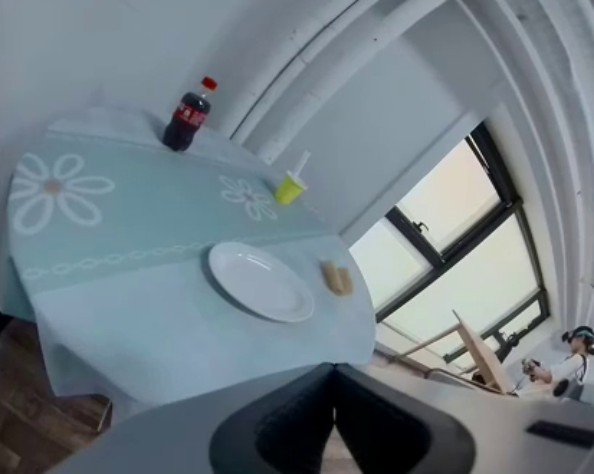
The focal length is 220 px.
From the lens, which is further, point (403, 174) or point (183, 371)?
point (403, 174)

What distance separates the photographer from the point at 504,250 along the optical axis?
4.923ft

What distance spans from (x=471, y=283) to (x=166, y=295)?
2395 millimetres

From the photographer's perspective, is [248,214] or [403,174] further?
[403,174]

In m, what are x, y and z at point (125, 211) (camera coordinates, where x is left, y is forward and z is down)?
(0.216, 0.245, -0.036)

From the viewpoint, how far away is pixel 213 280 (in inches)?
10.46

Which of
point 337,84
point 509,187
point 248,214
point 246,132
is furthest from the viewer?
point 509,187

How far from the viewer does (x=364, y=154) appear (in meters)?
0.98

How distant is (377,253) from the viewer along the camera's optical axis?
5.249 feet

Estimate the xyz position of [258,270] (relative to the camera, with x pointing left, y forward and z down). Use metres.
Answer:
(0.060, 0.327, 0.051)

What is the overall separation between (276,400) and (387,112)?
1115 millimetres

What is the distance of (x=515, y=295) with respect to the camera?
1792 millimetres

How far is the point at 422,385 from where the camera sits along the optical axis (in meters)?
0.07

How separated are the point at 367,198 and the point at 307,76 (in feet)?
2.12

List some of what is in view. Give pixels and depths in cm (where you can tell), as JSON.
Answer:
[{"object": "person", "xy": [568, 358]}, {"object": "plate", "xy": [259, 282], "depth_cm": 31.2}]

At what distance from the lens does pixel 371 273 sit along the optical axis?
1696 millimetres

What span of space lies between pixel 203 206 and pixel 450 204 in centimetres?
168.4

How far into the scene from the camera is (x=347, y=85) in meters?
0.83
